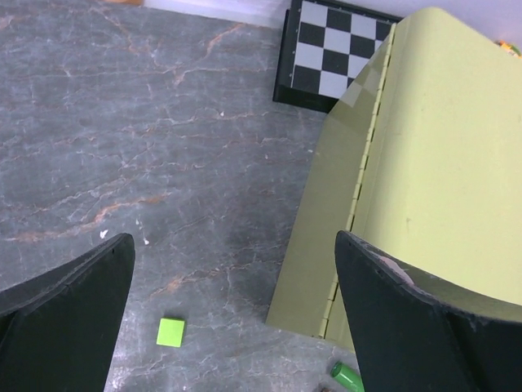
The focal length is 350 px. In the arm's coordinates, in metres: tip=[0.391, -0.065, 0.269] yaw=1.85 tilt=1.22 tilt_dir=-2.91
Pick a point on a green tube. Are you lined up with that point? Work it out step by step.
Green tube: pixel (343, 375)
Spot straight below the gripper: (205, 290)
Gap right in the picture: about 0.150 m
Gap up in the picture: about -0.088 m
Picture right, in the arm's axes = (cos(yaw), sin(yaw)) = (cos(1.85), sin(1.85)) = (-0.276, 0.961)
Picture up, in the arm's axes = (-sin(yaw), cos(yaw)) = (-0.961, -0.276)
Move = gap right * picture right + gap up * picture up = 0.150 * (-0.276, 0.961) + (-0.088) * (-0.961, -0.276) = (0.043, 0.168) m
New position = tip + move = (0.391, -0.065) + (0.043, 0.168) = (0.434, 0.103) m
Length of the move = sqrt(0.043^2 + 0.168^2) = 0.173 m
Lined up (within 0.02 m)? 0.173 >= 0.02, so no
